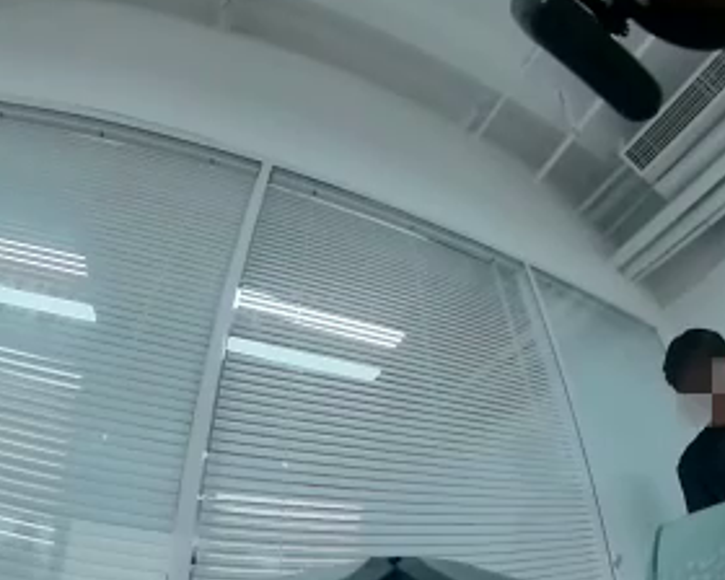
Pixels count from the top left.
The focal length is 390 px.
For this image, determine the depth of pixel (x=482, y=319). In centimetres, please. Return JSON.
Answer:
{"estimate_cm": 126.0}
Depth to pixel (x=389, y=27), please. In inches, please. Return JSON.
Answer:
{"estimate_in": 72.2}
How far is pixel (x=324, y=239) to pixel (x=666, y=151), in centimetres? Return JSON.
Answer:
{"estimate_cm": 181.5}
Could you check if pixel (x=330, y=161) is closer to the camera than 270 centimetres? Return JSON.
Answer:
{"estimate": true}
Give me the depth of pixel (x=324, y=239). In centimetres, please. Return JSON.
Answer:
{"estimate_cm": 119.7}
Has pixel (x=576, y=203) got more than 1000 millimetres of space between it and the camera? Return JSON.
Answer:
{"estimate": true}
